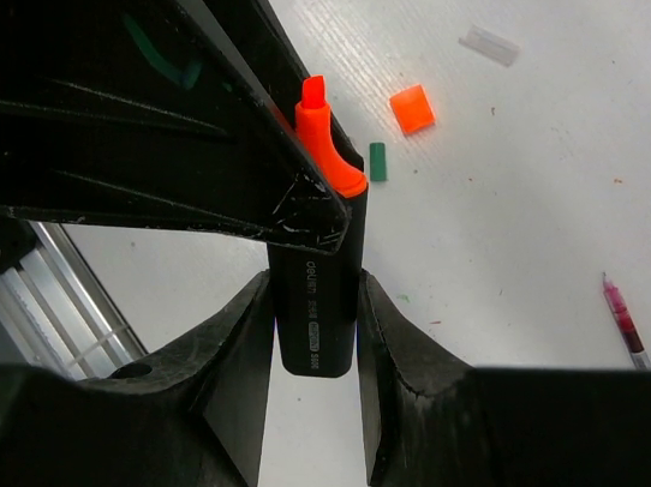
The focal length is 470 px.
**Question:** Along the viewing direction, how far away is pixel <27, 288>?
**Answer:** It's about 43.7 cm away.

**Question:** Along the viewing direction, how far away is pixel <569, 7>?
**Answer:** It's about 35.0 cm away.

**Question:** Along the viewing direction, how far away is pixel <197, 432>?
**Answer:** It's about 6.3 cm away.

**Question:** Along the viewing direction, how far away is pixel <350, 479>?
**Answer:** It's about 40.7 cm away.

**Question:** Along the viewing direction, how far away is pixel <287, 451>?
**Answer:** It's about 41.3 cm away.

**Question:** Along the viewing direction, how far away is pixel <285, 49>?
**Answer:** It's about 11.5 cm away.

